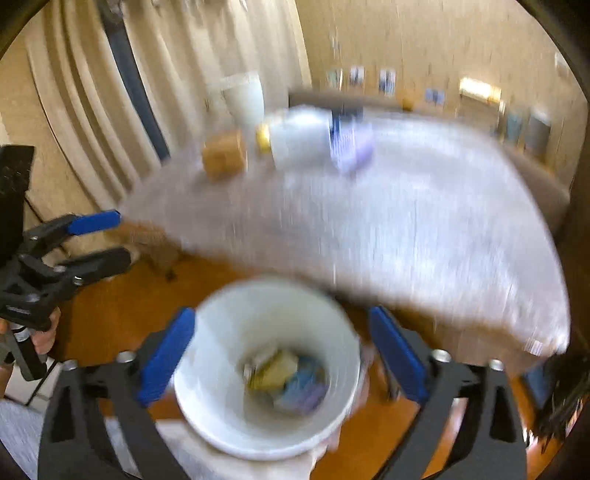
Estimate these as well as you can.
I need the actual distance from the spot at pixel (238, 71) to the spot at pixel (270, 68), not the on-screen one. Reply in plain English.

The segment joining the spot at pixel (238, 71) and the spot at pixel (270, 68) has a length of 9.9 in.

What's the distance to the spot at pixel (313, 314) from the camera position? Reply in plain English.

Looking through the camera, the spot at pixel (313, 314) is about 14.3 in away.

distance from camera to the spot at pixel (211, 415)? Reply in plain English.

The depth of the spot at pixel (211, 415) is 10.2 in.

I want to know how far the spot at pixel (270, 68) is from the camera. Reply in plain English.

The spot at pixel (270, 68) is at a depth of 49.4 in.

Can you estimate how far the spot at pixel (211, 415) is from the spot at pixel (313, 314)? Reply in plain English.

The vector from the spot at pixel (313, 314) to the spot at pixel (211, 415) has a length of 9.3 in.

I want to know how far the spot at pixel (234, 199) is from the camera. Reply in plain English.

From the look of it, the spot at pixel (234, 199) is 11.3 in from the camera.

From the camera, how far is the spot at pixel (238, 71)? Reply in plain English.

The spot at pixel (238, 71) lies at roughly 45.5 in from the camera.

